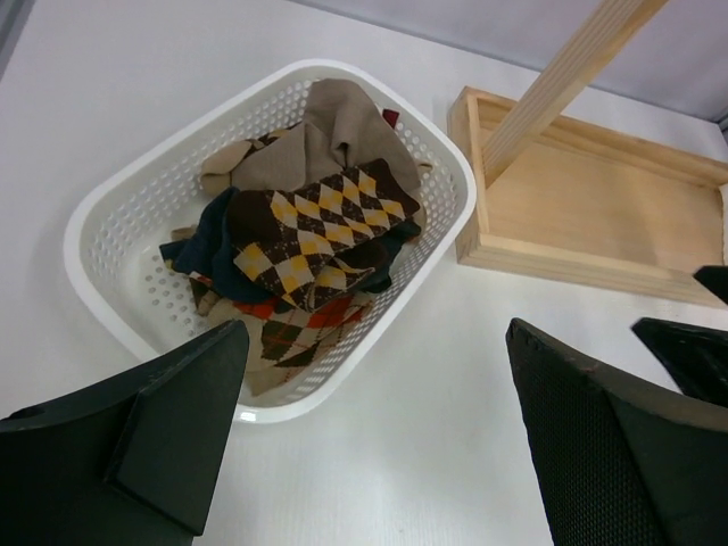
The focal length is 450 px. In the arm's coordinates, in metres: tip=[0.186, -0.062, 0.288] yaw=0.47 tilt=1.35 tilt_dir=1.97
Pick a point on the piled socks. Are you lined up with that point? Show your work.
Piled socks: pixel (313, 228)
Going straight down, the gripper lands at: (288, 416)
Offset right in the image ≈ 0.004 m
Offset up in the image ≈ 0.145 m
Image right, in the arm's axes = (cos(yaw), sin(yaw)) = (cos(0.47), sin(0.47)) = (0.892, 0.453)
Image up, in the arm's axes = (-sin(yaw), cos(yaw)) = (-0.453, 0.892)
Move = offset right * image right + offset up * image up = 0.004 * (0.892, 0.453) + 0.145 * (-0.453, 0.892) = (-0.062, 0.131) m
Goal = tip + move = (0.186, -0.062) + (-0.062, 0.131) = (0.124, 0.069) m
Distance to move = sqrt((-0.062)^2 + 0.131^2) = 0.145 m
Lined up (within 0.02 m)? 0.145 >= 0.02, so no
